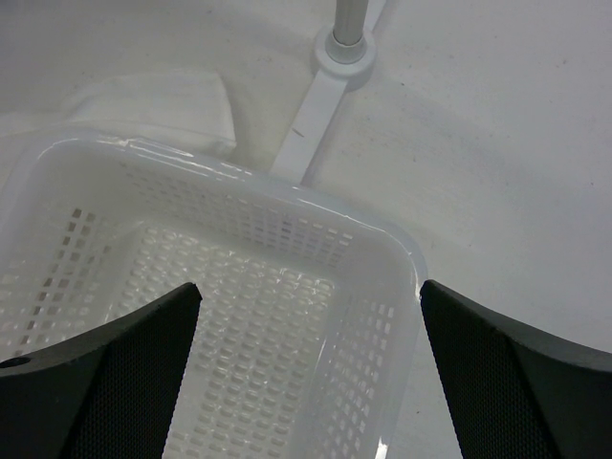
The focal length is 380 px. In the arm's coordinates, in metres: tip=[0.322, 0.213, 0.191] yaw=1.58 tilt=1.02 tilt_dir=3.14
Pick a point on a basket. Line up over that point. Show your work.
Basket: at (309, 282)
Spot straight below the gripper: (307, 284)
Gap right in the image ≈ 0.002 m
Gap up in the image ≈ 0.002 m
Image right, in the arm's axes = (cos(yaw), sin(yaw)) = (cos(1.58), sin(1.58)) = (-0.009, 1.000)
Image up, in the arm's axes = (-sin(yaw), cos(yaw)) = (-1.000, -0.009)
Move = gap right × image right + gap up × image up = 0.002 × (-0.009, 1.000) + 0.002 × (-1.000, -0.009) = (-0.002, 0.002) m
Target = tip + move = (0.322, 0.213) + (-0.002, 0.002) = (0.320, 0.215) m
Length of the move = √((-0.002)² + 0.002²) = 0.003 m
Already lined up (within 0.02 m)? 0.003 < 0.02, so yes
